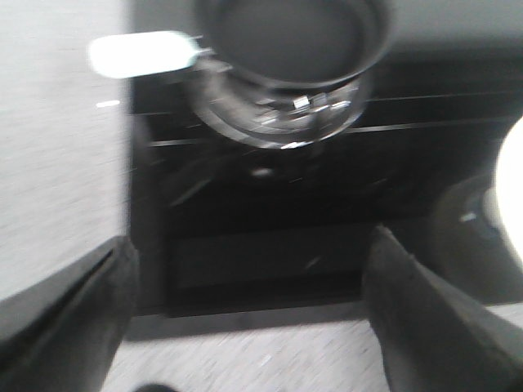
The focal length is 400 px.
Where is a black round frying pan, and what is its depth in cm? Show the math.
Position in the image: (280, 44)
Endpoints: (208, 44), (386, 44)
Apparent size = 386 - 208 = 178 px
Real size ≈ 14.1 cm
Depth = focal length · real size / apparent size = 400 · 14.1 / 178 = 31.7 cm
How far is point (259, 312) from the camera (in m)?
0.301
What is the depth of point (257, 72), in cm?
29.7
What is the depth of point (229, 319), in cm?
29.8
